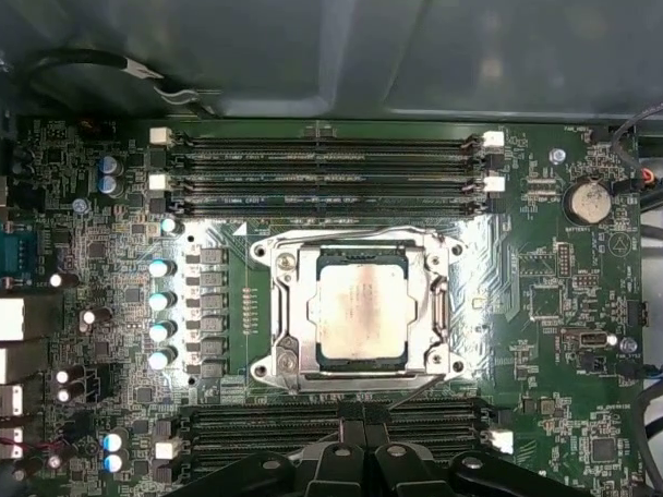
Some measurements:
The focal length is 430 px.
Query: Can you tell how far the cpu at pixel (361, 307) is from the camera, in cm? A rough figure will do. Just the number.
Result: 20
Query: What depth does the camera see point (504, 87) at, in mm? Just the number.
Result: 180
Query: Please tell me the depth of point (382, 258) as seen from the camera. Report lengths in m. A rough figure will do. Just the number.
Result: 0.20
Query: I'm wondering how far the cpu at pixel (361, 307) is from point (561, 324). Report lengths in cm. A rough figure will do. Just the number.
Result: 10
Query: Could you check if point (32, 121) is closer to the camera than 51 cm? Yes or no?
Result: Yes.
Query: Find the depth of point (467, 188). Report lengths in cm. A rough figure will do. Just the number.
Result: 21
